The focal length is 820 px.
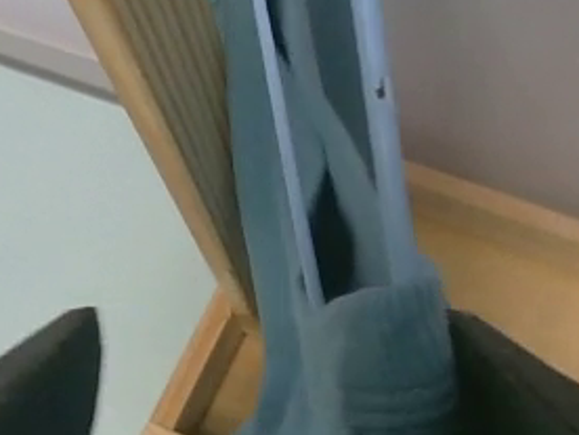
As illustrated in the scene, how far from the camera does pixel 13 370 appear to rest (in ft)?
0.360

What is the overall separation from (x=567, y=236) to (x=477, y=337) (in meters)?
0.425

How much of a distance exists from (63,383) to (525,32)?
1.182ft

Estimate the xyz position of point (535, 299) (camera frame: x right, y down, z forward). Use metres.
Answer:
(0.163, 0.054, 0.546)

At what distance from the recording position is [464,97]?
19.45 inches

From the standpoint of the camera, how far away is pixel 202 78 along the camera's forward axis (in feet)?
0.984

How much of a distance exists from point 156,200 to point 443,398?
511mm

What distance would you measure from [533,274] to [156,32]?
37.2cm

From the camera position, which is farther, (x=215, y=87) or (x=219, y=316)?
(x=219, y=316)

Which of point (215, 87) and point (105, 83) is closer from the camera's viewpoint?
point (215, 87)

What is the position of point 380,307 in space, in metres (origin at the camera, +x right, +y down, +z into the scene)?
(0.013, 0.013, 0.117)

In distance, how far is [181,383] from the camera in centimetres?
49.9

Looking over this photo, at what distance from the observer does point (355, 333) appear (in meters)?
0.116

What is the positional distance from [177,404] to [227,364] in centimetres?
5.2

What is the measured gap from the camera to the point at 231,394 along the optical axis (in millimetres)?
535

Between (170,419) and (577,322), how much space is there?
0.268 metres

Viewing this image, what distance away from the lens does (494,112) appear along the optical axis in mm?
496

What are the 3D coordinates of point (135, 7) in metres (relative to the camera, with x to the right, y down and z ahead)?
(-0.045, -0.062, 0.241)

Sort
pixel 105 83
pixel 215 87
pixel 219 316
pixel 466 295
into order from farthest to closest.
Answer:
pixel 105 83 → pixel 466 295 → pixel 219 316 → pixel 215 87

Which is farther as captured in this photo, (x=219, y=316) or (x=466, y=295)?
(x=466, y=295)

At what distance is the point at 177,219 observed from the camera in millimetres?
607

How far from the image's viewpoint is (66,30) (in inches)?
25.76

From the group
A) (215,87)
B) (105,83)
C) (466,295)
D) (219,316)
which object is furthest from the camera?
(105,83)
